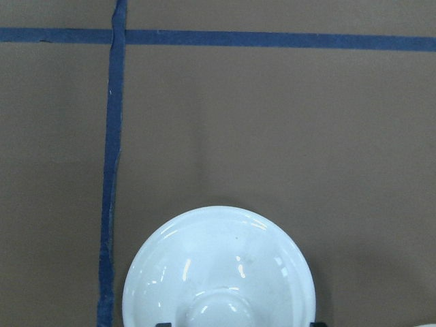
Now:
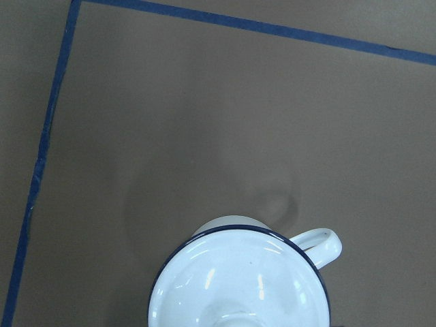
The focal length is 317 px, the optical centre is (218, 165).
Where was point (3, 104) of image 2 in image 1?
[31, 220]
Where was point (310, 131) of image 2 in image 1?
out of view
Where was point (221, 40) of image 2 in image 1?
[342, 71]
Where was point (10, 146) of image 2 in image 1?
[53, 283]
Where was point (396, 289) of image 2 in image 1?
out of view
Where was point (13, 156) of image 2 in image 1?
[60, 299]
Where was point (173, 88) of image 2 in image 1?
[287, 151]
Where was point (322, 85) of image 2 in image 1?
out of view
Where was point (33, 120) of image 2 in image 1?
[82, 237]
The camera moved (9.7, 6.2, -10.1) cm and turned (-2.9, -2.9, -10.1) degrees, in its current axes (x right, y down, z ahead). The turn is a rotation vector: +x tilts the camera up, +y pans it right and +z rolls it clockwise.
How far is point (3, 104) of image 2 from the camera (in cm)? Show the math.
In image 1: (31, 220)
Lens distortion: small
Corrected for the turn = (31, 220) rotated by (2.9, 2.9, 10.1) degrees = (48, 171)
Shift in y = 171 − 104 = 67 px
Pixels from centre = 171 − 165 = 6 px
Depth = (focal length × move down − pixels from centre × move ahead) / shift = (317 × 6.2 − 6 × (-10.1)) / 67 = (1965.4 − (-60.6)) / 67 = 2026 / 67 = 30.2 cm
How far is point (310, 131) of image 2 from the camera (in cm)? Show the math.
In image 1: out of view, so can't triangulate
Estimated depth ≈ 29.1 cm
